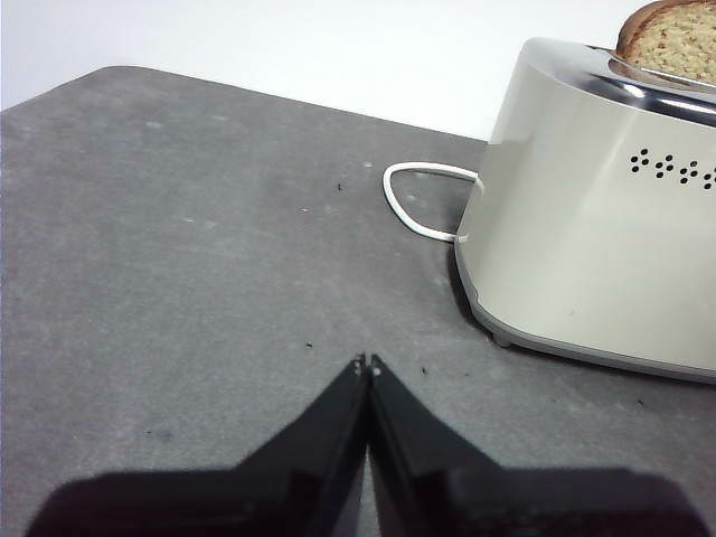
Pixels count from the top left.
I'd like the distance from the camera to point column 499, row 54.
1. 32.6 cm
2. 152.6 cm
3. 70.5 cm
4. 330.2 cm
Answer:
3. 70.5 cm
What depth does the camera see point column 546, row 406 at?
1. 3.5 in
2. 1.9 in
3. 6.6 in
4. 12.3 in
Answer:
4. 12.3 in
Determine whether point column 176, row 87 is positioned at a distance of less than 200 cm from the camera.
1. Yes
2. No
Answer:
1. Yes
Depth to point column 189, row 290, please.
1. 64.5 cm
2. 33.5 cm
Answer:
2. 33.5 cm
